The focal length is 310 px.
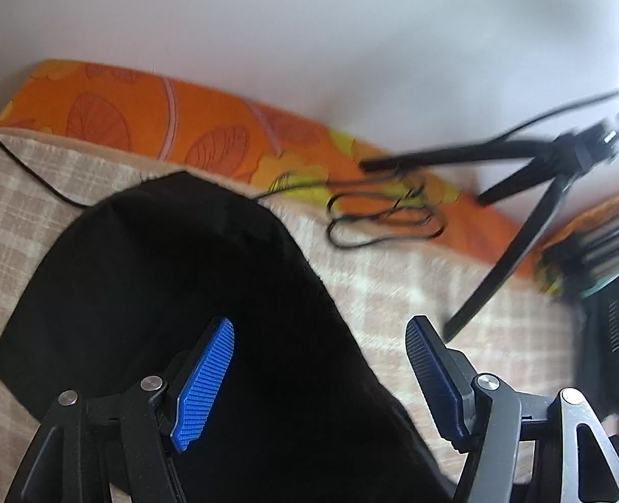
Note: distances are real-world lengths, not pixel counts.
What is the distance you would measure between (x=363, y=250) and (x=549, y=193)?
0.134m

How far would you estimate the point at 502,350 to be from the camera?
0.241 meters

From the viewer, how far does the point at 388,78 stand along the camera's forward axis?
18.9 centimetres

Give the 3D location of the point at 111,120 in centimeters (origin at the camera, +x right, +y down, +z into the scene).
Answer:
(-14.8, -9.5, 18.2)

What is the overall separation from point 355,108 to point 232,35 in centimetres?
10.9

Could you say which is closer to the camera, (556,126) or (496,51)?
(496,51)

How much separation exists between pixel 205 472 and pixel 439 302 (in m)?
0.201

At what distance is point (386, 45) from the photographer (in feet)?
0.536

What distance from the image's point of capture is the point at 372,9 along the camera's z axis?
14.0cm

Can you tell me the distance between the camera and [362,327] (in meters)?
0.196

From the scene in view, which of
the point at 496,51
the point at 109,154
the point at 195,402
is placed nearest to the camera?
the point at 195,402

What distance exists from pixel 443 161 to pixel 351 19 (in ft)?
0.371

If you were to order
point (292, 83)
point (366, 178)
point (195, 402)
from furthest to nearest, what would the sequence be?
point (366, 178) > point (292, 83) > point (195, 402)

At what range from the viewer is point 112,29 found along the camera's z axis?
15.5cm

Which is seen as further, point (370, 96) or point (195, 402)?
point (370, 96)

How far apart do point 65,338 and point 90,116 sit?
0.524 ft

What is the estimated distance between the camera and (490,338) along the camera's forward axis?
0.238m

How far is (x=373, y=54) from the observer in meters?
0.172

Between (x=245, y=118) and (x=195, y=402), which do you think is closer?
(x=195, y=402)

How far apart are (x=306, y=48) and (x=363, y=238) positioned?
5.45 inches

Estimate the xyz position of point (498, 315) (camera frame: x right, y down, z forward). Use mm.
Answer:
(177, 62, 251)

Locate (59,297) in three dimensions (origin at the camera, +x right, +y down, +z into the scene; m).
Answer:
(-0.141, 0.027, 0.133)

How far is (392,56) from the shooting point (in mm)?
171
